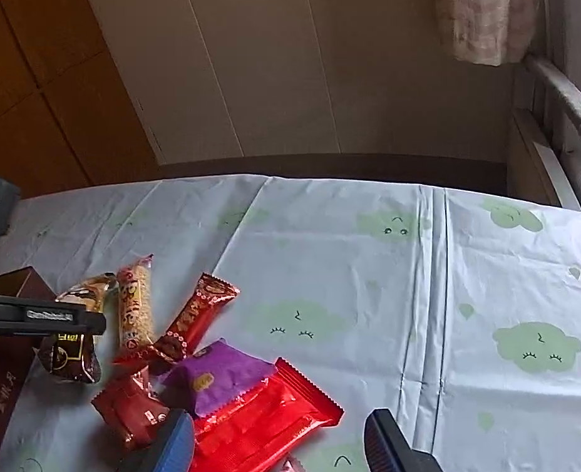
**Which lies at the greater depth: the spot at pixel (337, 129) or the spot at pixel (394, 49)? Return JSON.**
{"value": "spot at pixel (337, 129)"}

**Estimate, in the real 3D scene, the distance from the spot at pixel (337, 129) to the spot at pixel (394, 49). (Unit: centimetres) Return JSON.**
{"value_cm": 36.6}

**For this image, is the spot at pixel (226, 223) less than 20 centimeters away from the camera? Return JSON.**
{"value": false}

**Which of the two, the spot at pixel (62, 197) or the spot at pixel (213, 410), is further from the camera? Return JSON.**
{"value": "spot at pixel (62, 197)"}

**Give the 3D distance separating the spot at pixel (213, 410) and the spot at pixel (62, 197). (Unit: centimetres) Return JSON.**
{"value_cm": 54.9}

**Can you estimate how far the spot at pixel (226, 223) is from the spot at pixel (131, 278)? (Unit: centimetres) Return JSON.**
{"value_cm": 11.7}

